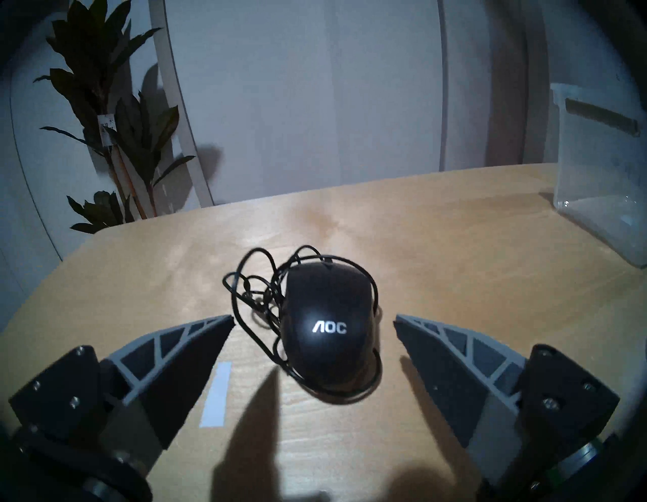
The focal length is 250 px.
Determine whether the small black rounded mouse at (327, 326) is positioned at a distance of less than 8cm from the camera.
no
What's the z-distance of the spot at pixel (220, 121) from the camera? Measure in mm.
It's about 1217mm away.
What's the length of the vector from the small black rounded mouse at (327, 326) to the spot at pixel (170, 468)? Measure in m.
~0.115m
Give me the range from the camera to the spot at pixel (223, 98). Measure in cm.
It's roughly 116.3cm from the lens.
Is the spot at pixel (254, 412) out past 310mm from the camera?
no
